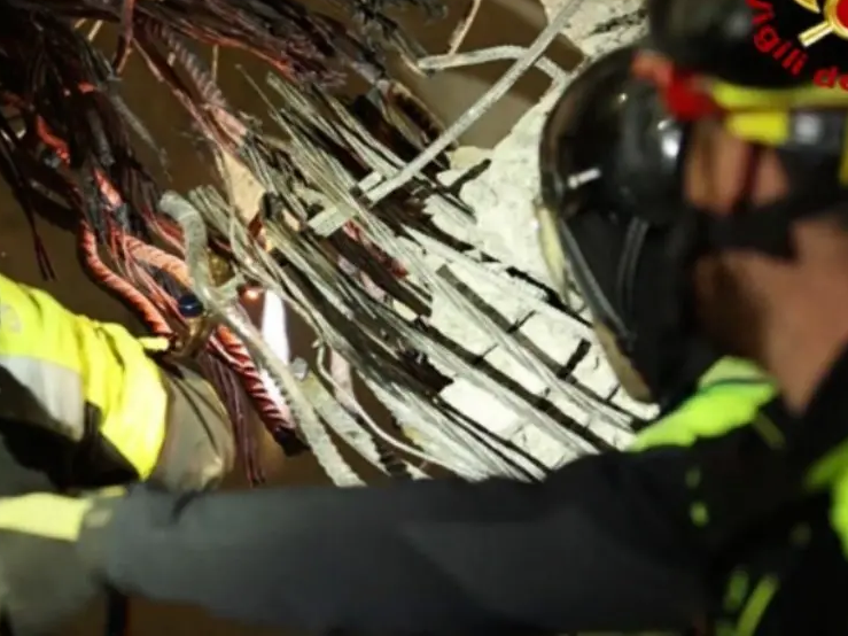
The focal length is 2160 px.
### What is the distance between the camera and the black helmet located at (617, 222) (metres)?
Roughly 1.96 meters.

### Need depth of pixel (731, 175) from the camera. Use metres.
Roughly 1.81 meters.

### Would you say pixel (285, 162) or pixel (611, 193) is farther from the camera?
Pixel (285, 162).

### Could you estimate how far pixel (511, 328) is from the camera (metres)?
Roughly 2.81 meters.

